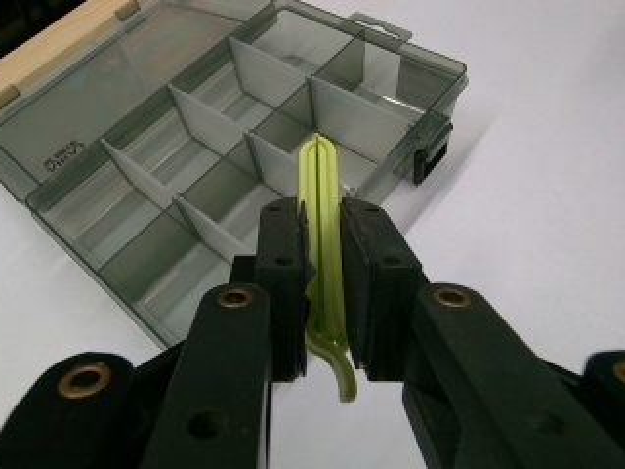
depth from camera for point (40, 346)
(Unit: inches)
Point (40, 346) sits about 7.9 inches away.

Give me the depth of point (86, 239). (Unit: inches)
Roughly 9.0 inches.

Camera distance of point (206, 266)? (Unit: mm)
Around 215 millimetres.

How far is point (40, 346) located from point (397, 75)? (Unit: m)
Around 0.241 metres.

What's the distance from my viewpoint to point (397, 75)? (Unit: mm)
Close to 247 millimetres.

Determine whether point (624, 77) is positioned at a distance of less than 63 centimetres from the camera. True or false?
True.

